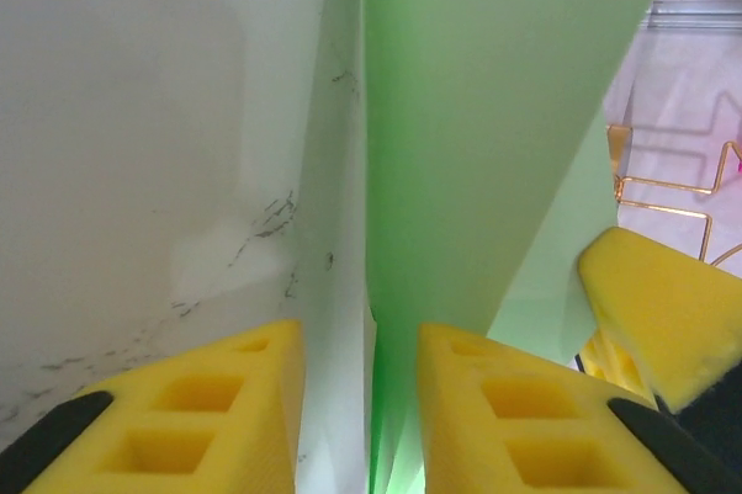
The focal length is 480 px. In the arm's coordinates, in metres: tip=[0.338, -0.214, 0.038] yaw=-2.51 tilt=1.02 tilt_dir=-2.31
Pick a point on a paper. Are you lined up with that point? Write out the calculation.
Paper: pixel (498, 31)
Spot straight below the gripper: (258, 304)
Error right in the image ≈ 0.026 m
Error up in the image ≈ 0.059 m
Image right, in the arm's axes = (cos(yaw), sin(yaw)) = (cos(-2.51), sin(-2.51)) = (-0.807, -0.590)
Image up, in the arm's axes = (-sin(yaw), cos(yaw)) = (0.590, -0.807)
Move = error right · image right + error up · image up = 0.026 · (-0.807, -0.590) + 0.059 · (0.590, -0.807) = (0.014, -0.063) m
Goal = tip + move = (0.338, -0.214) + (0.014, -0.063) = (0.352, -0.277) m
Distance to move = √(0.014² + (-0.063)²) = 0.065 m
Lined up (within 0.02 m)? 0.065 ≥ 0.02, so no
